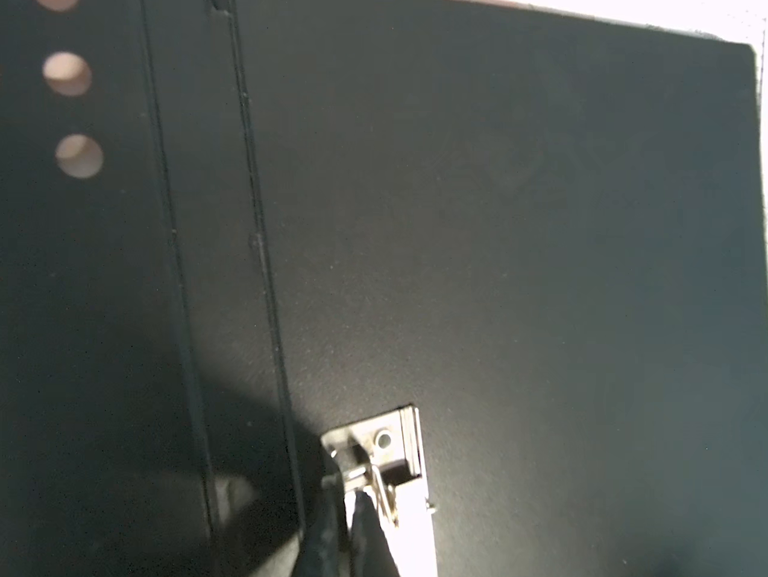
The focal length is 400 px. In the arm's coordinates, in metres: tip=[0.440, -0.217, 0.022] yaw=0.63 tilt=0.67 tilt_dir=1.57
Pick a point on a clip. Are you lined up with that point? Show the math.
Clip: pixel (396, 439)
Spot straight below the gripper: (327, 499)
Offset right in the image ≈ 0.020 m
Offset up in the image ≈ 0.010 m
Image right, in the arm's axes = (cos(yaw), sin(yaw)) = (cos(0.63), sin(0.63)) = (0.808, 0.589)
Image up, in the arm's axes = (-sin(yaw), cos(yaw)) = (-0.589, 0.808)
Move = offset right · image right + offset up · image up = 0.020 · (0.808, 0.589) + 0.010 · (-0.589, 0.808) = (0.010, 0.020) m
Goal = tip + move = (0.440, -0.217) + (0.010, 0.020) = (0.450, -0.197) m
Length of the move = √(0.010² + 0.020²) = 0.022 m
Lined up (within 0.02 m)? 0.022 ≥ 0.02, so no
